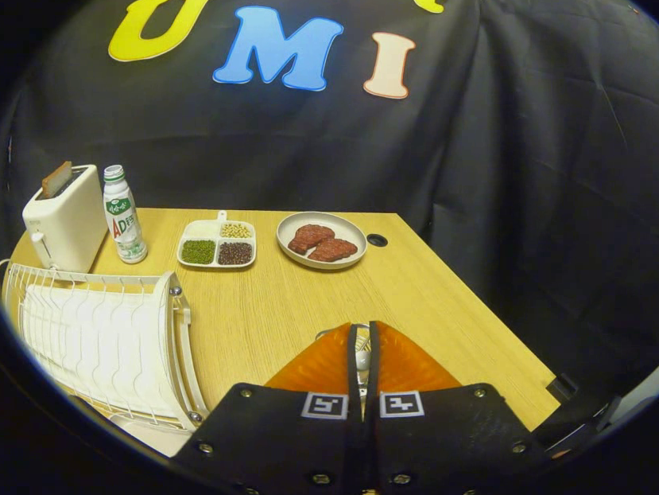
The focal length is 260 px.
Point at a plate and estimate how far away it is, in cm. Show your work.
Location: (294, 221)
Endpoints: (277, 228), (364, 252)
Apparent size = √((364 - 277)² + (252 - 228)²) = 90 px
Physical size ≈ 19.9 cm
Distance from the camera = focal length × physical size / apparent size = 260 × 19.9 / 90 = 57.5 cm
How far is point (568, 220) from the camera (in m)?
0.626
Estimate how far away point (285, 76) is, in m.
0.618
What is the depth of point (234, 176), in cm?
68.7
